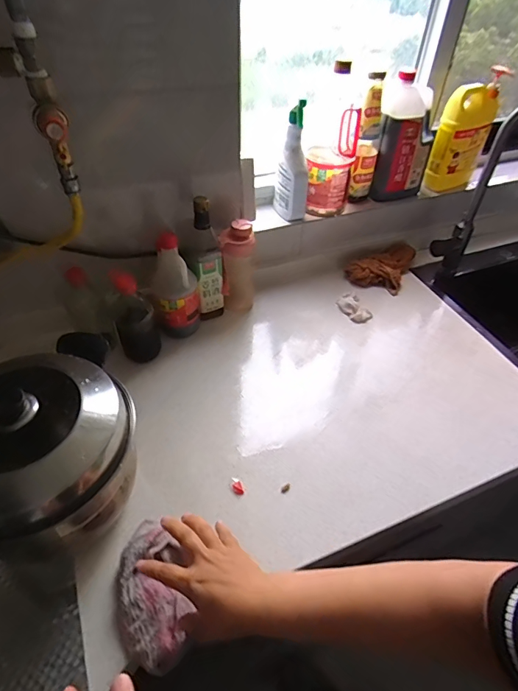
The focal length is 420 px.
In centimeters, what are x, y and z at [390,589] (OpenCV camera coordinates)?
(11.6, 21.5, 36.8)

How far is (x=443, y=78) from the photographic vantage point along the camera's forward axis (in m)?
0.979

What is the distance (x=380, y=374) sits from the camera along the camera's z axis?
0.821 meters

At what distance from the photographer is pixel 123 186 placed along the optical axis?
877mm

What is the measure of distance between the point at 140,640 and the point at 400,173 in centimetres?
101.9

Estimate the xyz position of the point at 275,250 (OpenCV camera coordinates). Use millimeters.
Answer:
(40, -232, 1017)

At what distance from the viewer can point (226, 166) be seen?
0.806 metres

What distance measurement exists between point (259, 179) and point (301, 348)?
514mm

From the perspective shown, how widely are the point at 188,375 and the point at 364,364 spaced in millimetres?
349

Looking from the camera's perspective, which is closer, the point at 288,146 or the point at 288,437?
the point at 288,437

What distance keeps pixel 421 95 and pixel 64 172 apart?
754mm

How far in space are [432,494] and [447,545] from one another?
25.21 inches

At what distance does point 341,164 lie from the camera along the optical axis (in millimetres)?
897

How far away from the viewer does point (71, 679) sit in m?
0.481

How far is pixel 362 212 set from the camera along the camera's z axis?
102.0 centimetres

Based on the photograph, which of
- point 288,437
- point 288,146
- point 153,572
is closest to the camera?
point 153,572

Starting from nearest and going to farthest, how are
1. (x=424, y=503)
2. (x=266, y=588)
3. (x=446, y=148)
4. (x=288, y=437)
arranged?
1. (x=266, y=588)
2. (x=424, y=503)
3. (x=288, y=437)
4. (x=446, y=148)

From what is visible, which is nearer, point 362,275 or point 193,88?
point 193,88

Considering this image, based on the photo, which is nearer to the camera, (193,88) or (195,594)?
(195,594)

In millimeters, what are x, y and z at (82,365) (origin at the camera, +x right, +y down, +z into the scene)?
(-238, 26, 561)

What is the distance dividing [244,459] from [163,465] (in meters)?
0.135

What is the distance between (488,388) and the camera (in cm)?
81.5

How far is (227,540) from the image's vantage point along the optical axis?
0.497m
